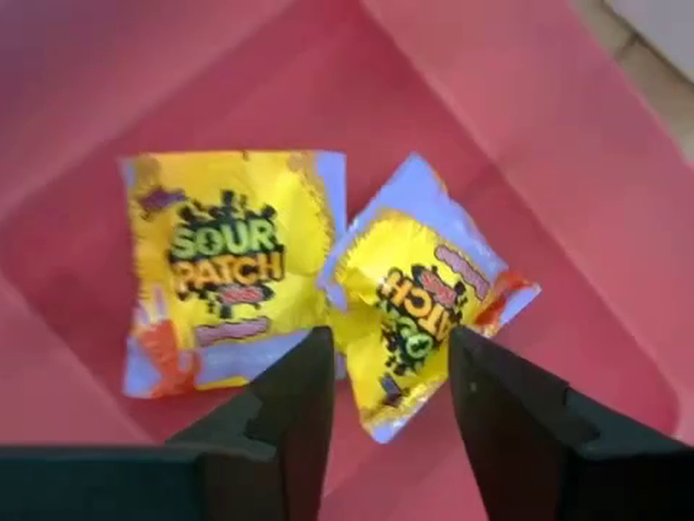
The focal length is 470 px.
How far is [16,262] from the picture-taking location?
0.531 ft

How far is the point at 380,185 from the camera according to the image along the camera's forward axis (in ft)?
0.60

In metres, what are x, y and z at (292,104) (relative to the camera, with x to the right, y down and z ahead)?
(-0.021, -0.059, 0.180)

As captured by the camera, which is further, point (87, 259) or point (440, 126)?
point (440, 126)

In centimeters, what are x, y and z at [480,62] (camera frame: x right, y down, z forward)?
(5.5, -8.1, 19.1)

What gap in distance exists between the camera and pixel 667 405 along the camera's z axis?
193 millimetres

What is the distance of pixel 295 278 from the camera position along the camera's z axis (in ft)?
0.54

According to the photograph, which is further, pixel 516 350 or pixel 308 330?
pixel 516 350

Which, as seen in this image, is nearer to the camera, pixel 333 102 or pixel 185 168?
pixel 185 168

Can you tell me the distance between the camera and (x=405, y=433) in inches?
6.98

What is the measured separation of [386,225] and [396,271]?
16mm

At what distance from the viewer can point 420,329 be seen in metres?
0.15

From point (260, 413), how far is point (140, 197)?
118 mm

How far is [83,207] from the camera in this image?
16.6 centimetres

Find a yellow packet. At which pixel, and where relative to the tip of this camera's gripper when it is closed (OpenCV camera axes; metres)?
(412, 313), offset (0.011, -0.003, 0.045)

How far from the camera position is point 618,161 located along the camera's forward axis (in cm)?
19.7

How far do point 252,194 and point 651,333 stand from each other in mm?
173

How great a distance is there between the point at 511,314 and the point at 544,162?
0.241ft
